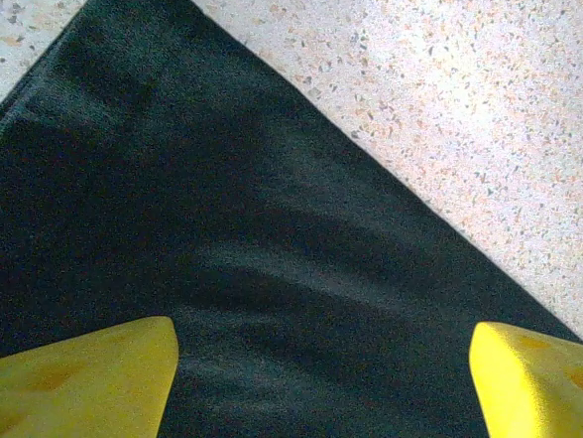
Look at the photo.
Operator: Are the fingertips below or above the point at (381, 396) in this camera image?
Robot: above
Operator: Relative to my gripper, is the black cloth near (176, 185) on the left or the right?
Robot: left
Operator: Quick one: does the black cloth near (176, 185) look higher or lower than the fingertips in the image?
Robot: higher
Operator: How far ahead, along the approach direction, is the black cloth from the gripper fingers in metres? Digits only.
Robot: 0.049
